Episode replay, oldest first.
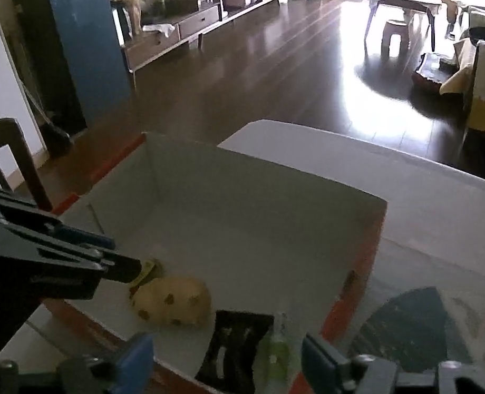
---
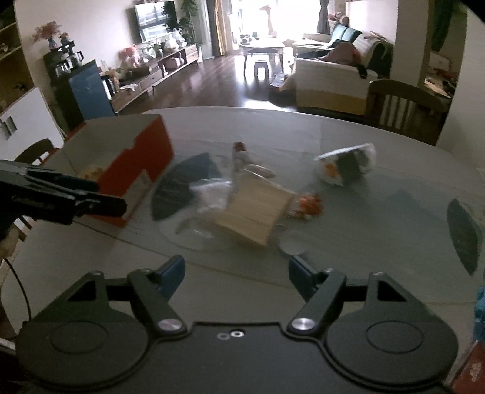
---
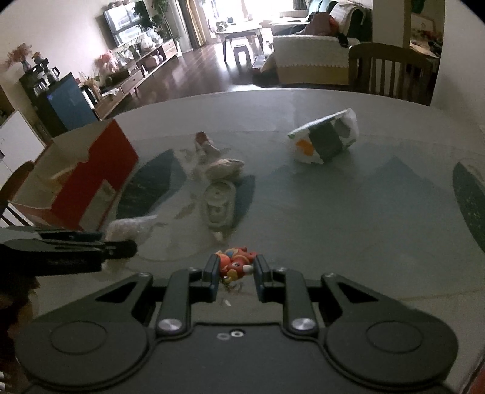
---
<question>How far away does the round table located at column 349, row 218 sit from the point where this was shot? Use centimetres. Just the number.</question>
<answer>26.5</answer>
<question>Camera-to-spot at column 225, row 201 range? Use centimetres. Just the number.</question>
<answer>30.0</answer>
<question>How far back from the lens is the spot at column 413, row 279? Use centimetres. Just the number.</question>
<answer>19.9</answer>
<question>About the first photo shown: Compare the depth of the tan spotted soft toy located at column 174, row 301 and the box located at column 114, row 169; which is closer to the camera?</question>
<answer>tan spotted soft toy</answer>
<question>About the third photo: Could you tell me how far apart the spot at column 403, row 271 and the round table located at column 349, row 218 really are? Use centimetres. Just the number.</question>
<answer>10.0</answer>
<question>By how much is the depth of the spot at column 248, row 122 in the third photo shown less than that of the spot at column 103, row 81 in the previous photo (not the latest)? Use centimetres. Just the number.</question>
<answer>148.9</answer>
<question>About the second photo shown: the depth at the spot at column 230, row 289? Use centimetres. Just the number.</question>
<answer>28.1</answer>
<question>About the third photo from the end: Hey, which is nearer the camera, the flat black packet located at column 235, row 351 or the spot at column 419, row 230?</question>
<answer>flat black packet located at column 235, row 351</answer>
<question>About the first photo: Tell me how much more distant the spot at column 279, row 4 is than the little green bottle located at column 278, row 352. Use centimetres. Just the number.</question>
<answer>367.0</answer>
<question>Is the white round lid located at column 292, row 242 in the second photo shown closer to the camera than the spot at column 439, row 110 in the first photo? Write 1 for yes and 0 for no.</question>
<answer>1</answer>
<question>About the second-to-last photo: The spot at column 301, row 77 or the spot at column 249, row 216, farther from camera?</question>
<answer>spot at column 301, row 77</answer>
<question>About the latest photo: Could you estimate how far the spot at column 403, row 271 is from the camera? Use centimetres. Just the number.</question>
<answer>20.8</answer>
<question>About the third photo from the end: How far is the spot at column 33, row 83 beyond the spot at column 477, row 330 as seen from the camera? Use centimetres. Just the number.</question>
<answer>177.8</answer>
